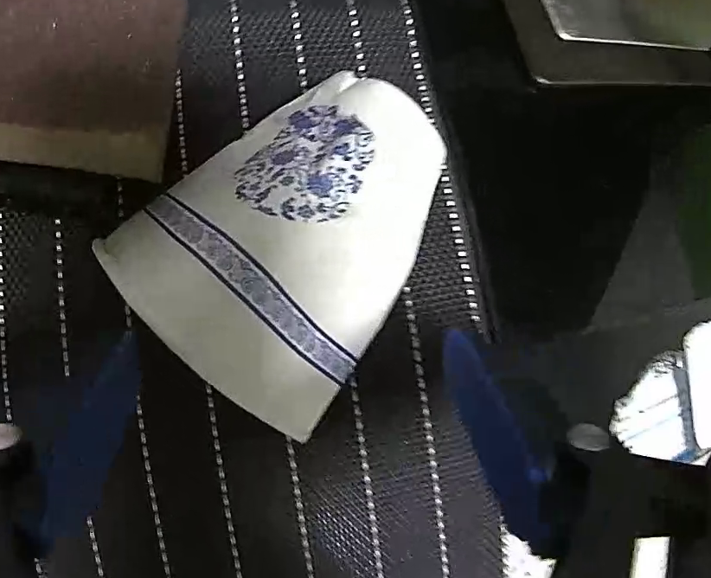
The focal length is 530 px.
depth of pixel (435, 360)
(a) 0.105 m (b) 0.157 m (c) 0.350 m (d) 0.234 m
b
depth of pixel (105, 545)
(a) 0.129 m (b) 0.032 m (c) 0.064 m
a
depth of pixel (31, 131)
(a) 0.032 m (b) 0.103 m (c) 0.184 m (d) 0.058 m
b
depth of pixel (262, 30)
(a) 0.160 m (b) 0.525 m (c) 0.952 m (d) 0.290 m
a
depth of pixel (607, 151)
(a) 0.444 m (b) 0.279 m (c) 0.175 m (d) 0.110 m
c
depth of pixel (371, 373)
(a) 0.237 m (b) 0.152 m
b
